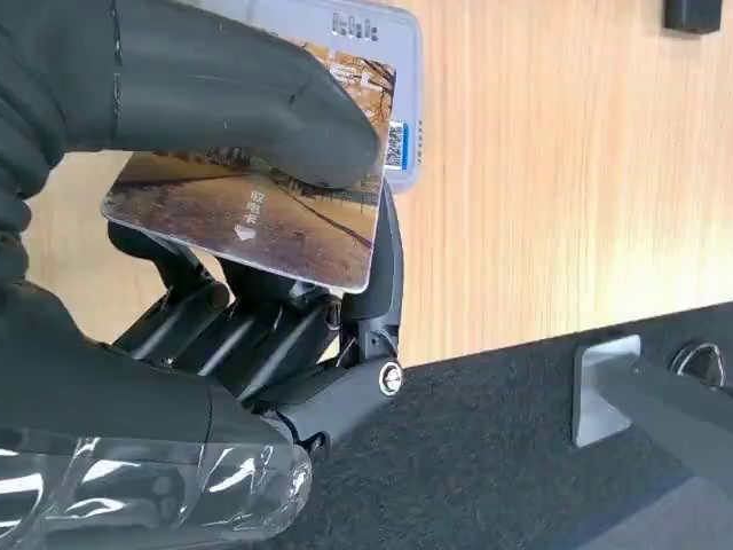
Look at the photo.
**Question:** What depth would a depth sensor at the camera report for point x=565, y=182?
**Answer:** 13.2 inches.

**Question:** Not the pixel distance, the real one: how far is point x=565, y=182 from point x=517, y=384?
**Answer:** 41.6 inches.

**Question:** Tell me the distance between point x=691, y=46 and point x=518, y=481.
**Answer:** 48.8 inches.

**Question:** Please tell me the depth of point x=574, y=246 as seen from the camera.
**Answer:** 13.6 inches.

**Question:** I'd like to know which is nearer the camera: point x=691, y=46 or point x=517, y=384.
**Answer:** Point x=691, y=46.

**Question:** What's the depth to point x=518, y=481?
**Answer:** 53.5 inches.

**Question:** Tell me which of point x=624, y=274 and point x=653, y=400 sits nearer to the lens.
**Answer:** Point x=624, y=274.

